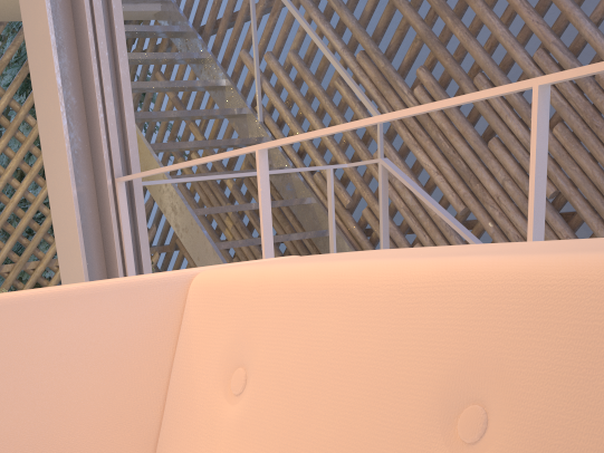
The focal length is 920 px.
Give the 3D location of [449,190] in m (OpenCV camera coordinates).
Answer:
(0.44, -0.09, 3.09)

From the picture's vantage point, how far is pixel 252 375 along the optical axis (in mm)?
664

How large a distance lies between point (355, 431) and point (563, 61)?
2377 millimetres

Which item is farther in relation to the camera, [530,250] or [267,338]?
[267,338]

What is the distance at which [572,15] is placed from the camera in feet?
9.10

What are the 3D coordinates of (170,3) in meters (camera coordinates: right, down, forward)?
(-0.52, -0.80, 4.14)

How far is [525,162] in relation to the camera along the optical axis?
2874 millimetres

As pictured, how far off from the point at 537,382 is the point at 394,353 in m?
0.11

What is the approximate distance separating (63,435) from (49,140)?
1.44 metres

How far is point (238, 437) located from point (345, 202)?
9.17 ft

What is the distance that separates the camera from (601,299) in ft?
1.45

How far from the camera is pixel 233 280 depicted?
2.37 feet

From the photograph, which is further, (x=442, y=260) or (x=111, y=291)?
(x=111, y=291)

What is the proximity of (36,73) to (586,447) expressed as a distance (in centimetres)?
186

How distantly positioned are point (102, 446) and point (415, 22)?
8.49ft

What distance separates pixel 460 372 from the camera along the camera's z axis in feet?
1.63

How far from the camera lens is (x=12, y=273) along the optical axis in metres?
4.00

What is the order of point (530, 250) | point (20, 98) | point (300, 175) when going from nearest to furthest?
1. point (530, 250)
2. point (300, 175)
3. point (20, 98)

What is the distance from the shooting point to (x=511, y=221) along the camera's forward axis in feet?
9.57

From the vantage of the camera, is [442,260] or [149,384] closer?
[442,260]

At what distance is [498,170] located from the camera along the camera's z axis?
295 centimetres

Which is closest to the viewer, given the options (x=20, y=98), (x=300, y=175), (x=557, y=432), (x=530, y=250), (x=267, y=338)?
(x=557, y=432)

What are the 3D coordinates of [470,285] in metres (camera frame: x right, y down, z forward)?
(0.09, 0.03, 0.51)
